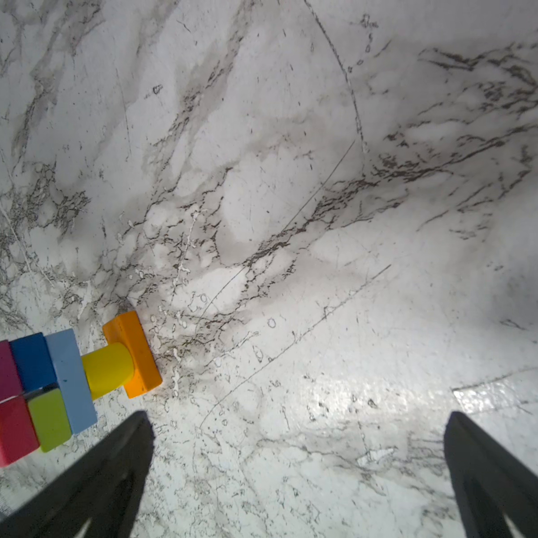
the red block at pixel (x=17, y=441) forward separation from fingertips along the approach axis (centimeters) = 4.4
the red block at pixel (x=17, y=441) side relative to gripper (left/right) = left
